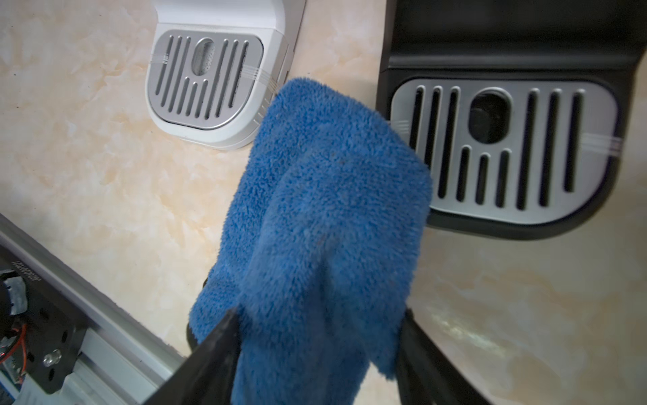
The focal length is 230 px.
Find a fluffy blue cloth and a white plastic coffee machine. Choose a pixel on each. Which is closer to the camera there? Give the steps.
Fluffy blue cloth: pixel (324, 239), depth ≈ 8.0 cm
White plastic coffee machine: pixel (223, 45), depth ≈ 16.8 cm
Comparison: 8.0 < 16.8
Closer to the camera: fluffy blue cloth
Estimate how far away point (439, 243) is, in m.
0.142
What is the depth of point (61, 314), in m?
0.208
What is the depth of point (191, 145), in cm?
19.8
